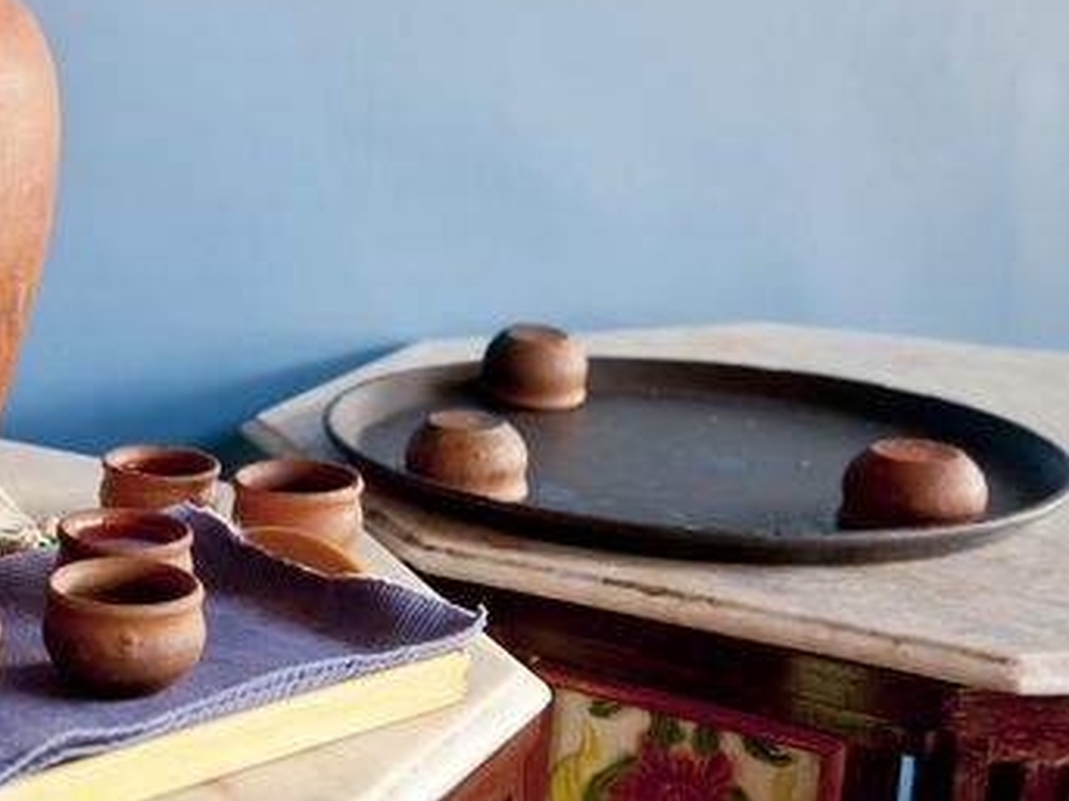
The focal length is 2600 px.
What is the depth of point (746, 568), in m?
1.67
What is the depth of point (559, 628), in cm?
168.8
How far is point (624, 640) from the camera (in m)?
1.67
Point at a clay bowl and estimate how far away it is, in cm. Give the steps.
Position in the image: (123, 624)
Edge pixels: (45, 621), (204, 628)
Span in the image = sqrt((204 - 45)^2 + (628 - 621)^2) = 159 px
Actual span: about 8.1 cm
Depth = focal length * actual span / span in the image = 2600 * 8.1 / 159 = 132.5 cm
